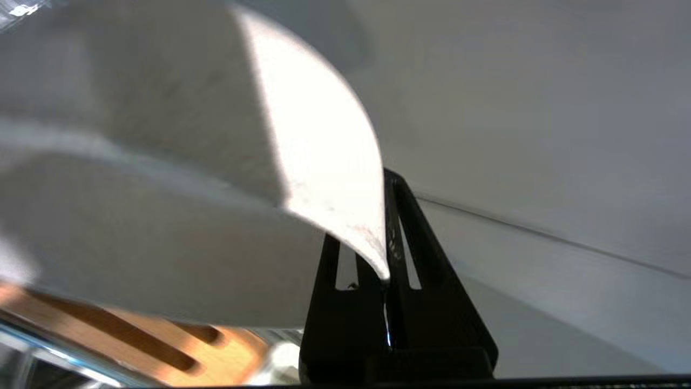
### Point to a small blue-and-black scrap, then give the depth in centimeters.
I don't see the small blue-and-black scrap anywhere in the frame.

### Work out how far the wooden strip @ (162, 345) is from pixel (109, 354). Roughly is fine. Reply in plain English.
Taking depth into account, the wooden strip @ (162, 345) and pixel (109, 354) are 2 cm apart.

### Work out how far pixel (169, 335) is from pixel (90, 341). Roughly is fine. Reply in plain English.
The straight-line distance between pixel (169, 335) and pixel (90, 341) is 3 cm.

